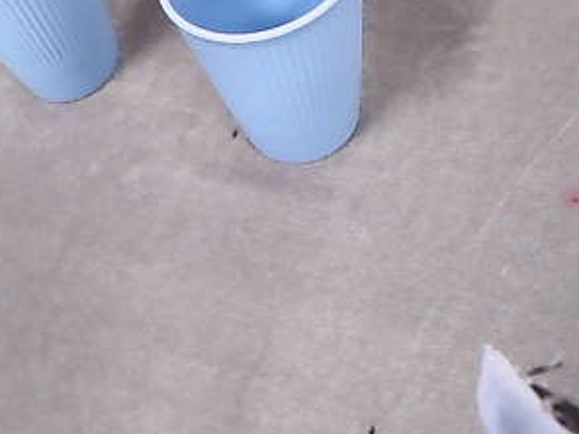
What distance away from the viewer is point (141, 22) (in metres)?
0.489

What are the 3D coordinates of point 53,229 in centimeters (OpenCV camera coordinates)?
(-11.8, 0.6, 43.1)

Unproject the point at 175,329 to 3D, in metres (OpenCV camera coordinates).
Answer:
(-0.051, 0.051, 0.393)

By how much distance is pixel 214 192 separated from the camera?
426mm

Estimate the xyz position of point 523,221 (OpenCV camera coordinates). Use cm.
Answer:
(9.8, 0.2, 38.9)

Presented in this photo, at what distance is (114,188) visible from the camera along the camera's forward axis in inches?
17.20

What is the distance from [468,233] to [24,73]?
236mm

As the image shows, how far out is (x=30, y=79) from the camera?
45.2cm

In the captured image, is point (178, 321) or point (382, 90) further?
point (382, 90)

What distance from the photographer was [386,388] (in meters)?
0.364

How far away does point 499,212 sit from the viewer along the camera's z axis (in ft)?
1.289

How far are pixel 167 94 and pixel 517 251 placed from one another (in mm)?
194

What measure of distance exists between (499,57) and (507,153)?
5.3 cm

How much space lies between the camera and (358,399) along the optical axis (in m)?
0.363

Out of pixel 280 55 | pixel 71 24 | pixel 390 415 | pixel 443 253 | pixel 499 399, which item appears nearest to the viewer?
pixel 499 399

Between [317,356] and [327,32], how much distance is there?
0.442ft

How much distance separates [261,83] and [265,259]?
3.46 inches

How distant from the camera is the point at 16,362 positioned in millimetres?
398

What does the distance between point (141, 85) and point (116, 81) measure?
0.052ft

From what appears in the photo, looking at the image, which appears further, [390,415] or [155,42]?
[155,42]

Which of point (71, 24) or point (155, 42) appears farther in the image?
point (155, 42)

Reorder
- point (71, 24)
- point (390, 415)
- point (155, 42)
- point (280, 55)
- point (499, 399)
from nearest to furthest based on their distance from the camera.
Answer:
point (499, 399)
point (280, 55)
point (390, 415)
point (71, 24)
point (155, 42)

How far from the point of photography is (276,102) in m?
0.369
